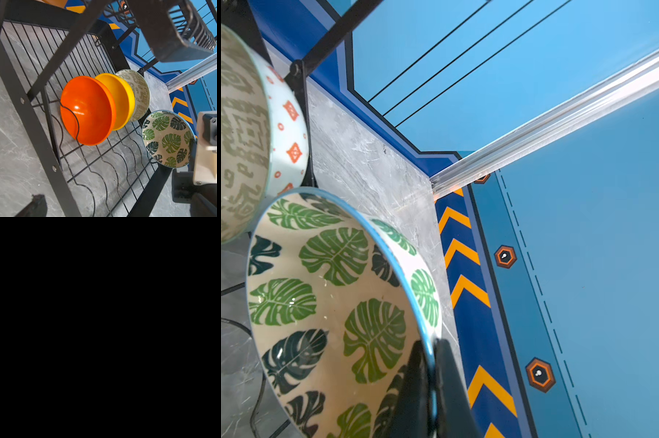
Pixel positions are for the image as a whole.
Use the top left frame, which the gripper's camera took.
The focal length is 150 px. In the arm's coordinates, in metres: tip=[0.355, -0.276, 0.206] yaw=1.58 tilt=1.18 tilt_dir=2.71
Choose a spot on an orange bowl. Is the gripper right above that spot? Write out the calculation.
Orange bowl: at (87, 109)
Where the gripper would land: (26, 207)
Offset right in the picture ≈ 0.047 m
Offset up in the picture ≈ 0.150 m
Picture right, in the arm's axes = (cos(yaw), sin(yaw)) = (cos(1.58), sin(1.58)) = (-0.009, 1.000)
Picture up, in the arm's axes = (-sin(yaw), cos(yaw)) = (-1.000, -0.009)
Move = offset right × picture right + offset up × picture up = 0.047 × (-0.009, 1.000) + 0.150 × (-1.000, -0.009) = (-0.150, 0.046) m
New position = tip + move = (0.355, -0.276) + (-0.150, 0.046) = (0.205, -0.230) m
Length of the move = √((-0.150)² + 0.046²) = 0.157 m
Lined up (within 0.02 m)? 0.157 ≥ 0.02, so no
